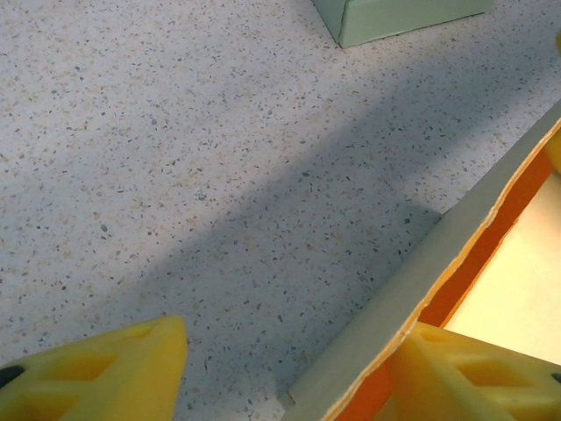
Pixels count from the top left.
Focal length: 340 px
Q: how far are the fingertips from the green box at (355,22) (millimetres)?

The gap is 257 millimetres.

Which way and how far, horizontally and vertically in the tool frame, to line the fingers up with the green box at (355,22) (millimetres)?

Go 53 millimetres to the right and 83 millimetres up.

